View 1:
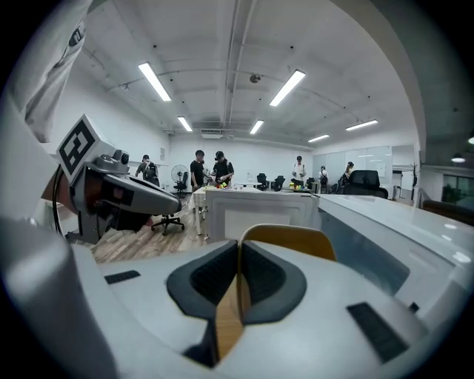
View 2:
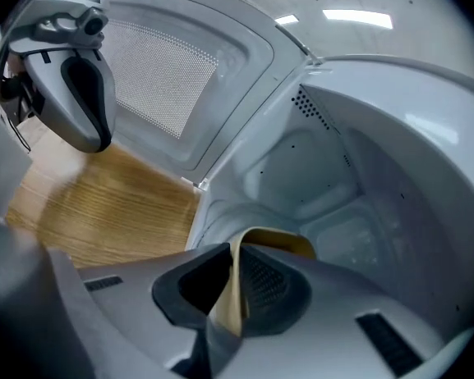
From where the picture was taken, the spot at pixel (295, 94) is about 0.1m away.
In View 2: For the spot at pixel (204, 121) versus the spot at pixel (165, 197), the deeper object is the spot at pixel (165, 197).
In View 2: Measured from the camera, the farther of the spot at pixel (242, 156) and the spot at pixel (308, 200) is the spot at pixel (308, 200).
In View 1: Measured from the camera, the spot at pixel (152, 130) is 3.3m away.
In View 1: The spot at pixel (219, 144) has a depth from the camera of 4.9m.
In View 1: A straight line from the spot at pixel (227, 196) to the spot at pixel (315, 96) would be 4.1m long.
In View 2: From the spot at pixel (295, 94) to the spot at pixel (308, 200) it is 0.2m.
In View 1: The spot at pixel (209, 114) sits 3.6m from the camera.
